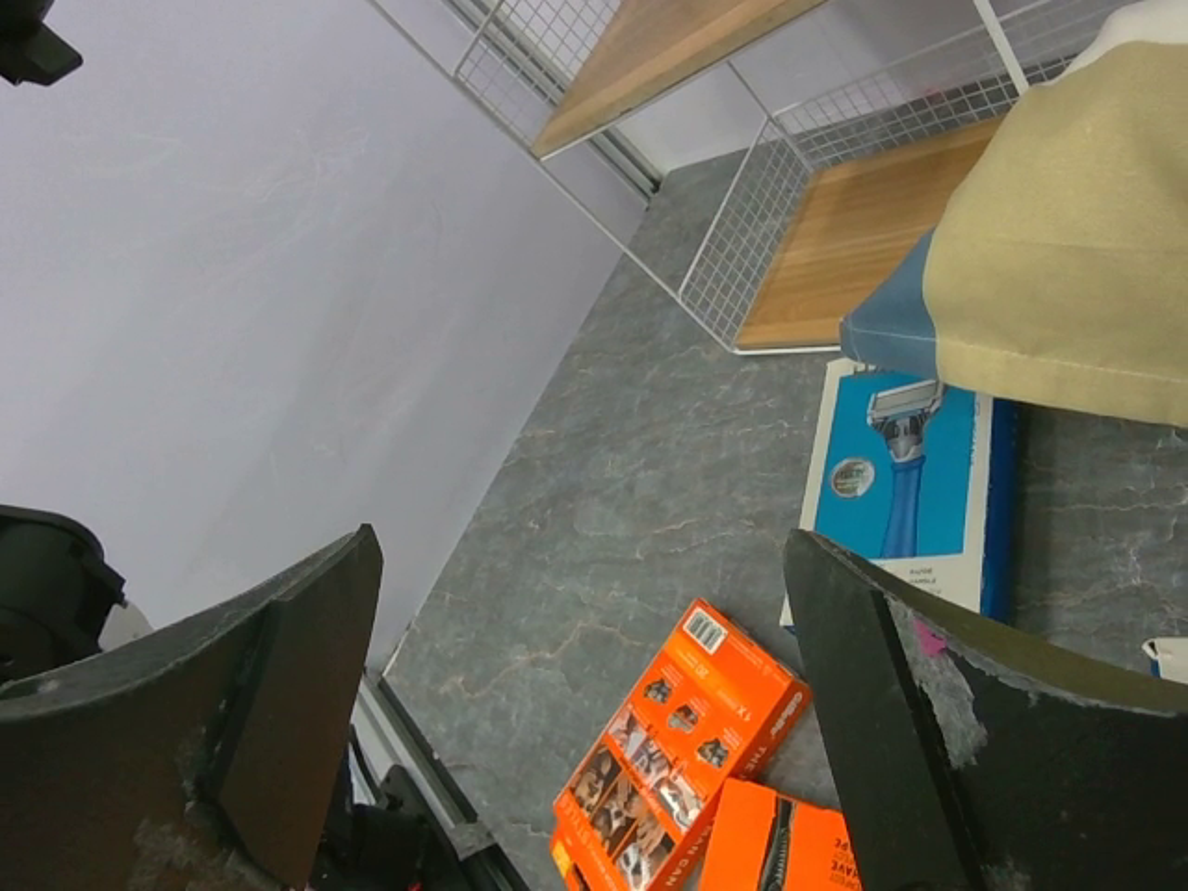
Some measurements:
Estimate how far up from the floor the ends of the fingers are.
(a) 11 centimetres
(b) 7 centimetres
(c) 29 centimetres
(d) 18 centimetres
c
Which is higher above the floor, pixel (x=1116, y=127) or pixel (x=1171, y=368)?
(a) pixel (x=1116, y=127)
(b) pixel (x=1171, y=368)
a
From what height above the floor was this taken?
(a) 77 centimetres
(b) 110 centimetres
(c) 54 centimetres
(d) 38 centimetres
d
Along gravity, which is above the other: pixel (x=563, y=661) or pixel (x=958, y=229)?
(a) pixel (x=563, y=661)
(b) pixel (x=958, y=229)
b
